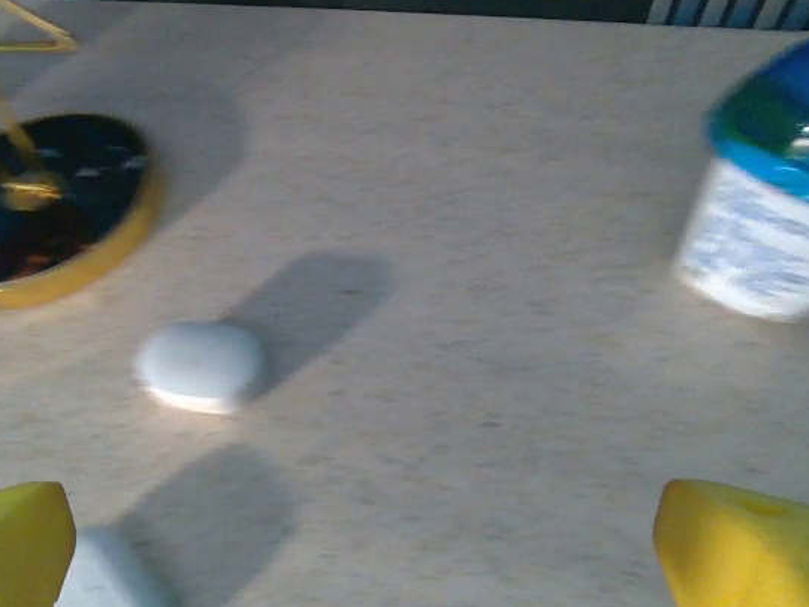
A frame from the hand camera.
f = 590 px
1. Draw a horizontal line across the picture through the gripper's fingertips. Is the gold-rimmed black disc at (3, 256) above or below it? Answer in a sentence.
The gold-rimmed black disc at (3, 256) appears above the gripper's fingertips in the picture.
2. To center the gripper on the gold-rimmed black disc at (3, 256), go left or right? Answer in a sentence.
I'm going with left.
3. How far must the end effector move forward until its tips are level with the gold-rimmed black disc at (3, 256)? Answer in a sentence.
The gold-rimmed black disc at (3, 256) is 9.5 in ahead.
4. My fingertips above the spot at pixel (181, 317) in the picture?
No.
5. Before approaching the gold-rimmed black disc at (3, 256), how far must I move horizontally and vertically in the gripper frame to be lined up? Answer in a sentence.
To line the gripper up with the gold-rimmed black disc at (3, 256) in its own frame, it should move 8.0 in left and 2.2 in down.
